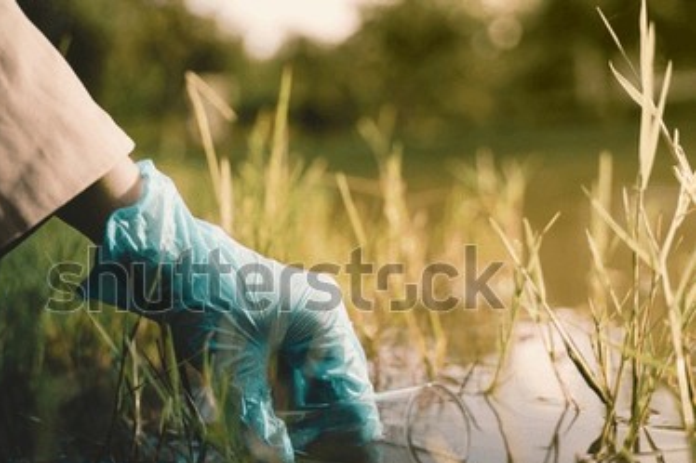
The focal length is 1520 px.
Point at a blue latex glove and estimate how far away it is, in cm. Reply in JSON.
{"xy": [237, 318], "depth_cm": 76.3}
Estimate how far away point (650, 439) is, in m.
0.706
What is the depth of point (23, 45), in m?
0.690
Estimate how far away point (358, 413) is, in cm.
74.9
